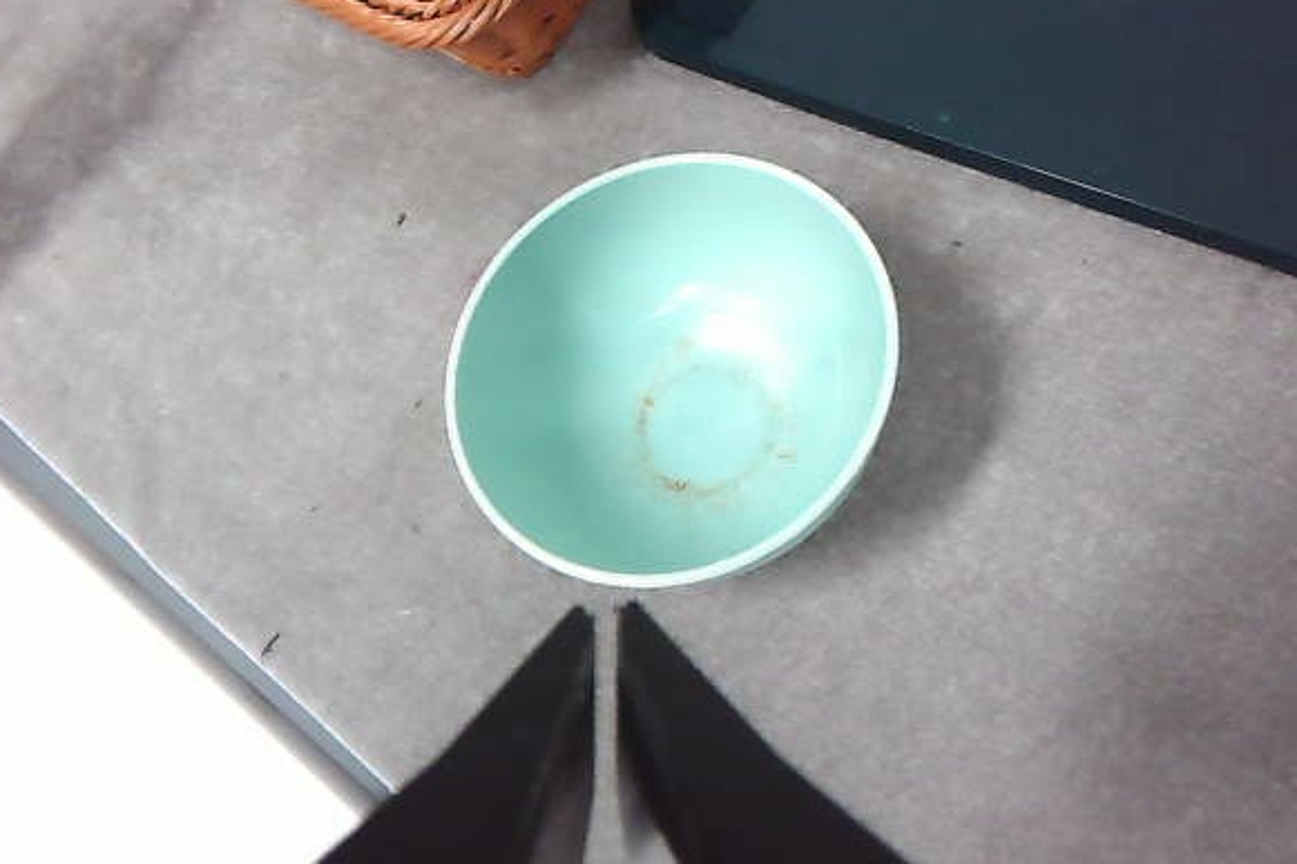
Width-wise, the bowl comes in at 4.9 in.
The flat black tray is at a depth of 12.4 in.
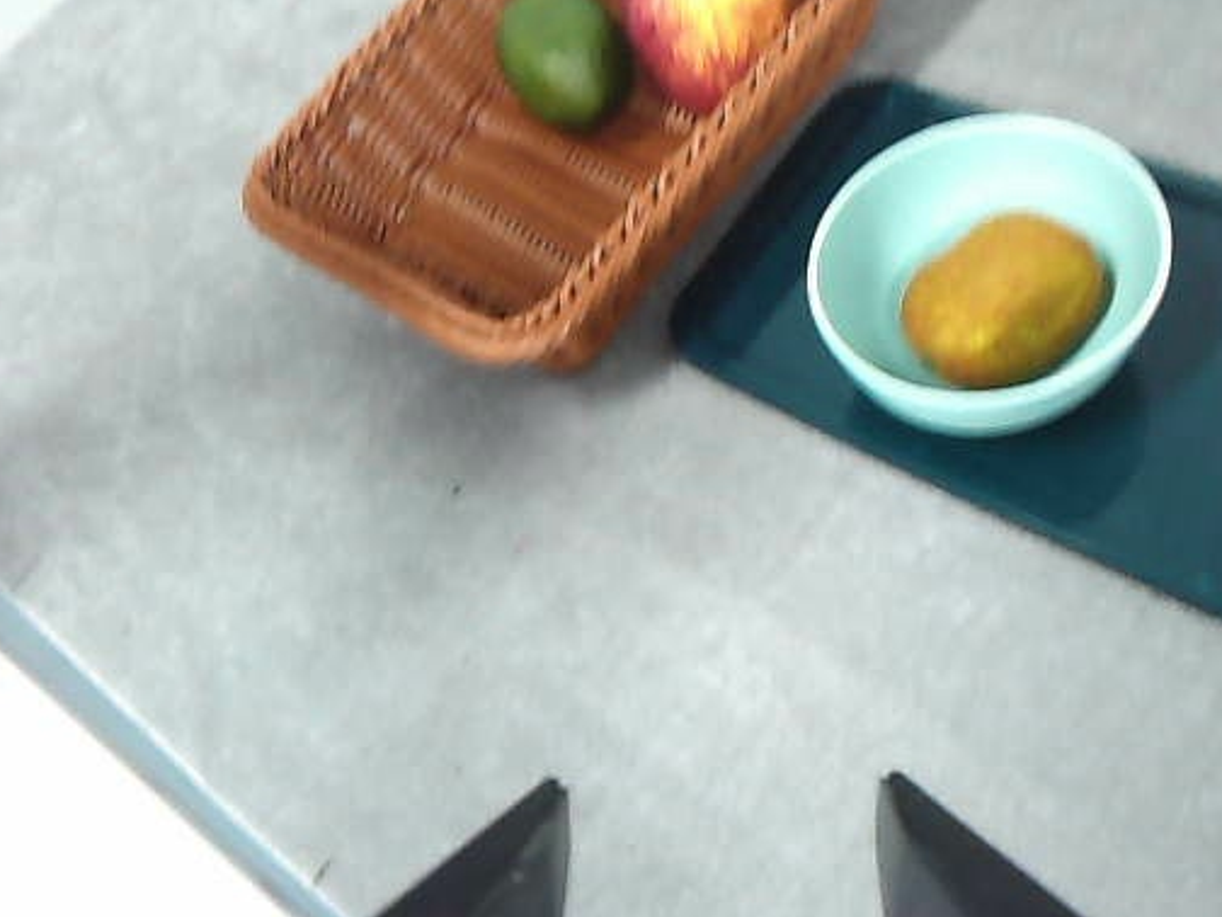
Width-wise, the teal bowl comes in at 4.8 in.
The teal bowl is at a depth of 16.3 in.
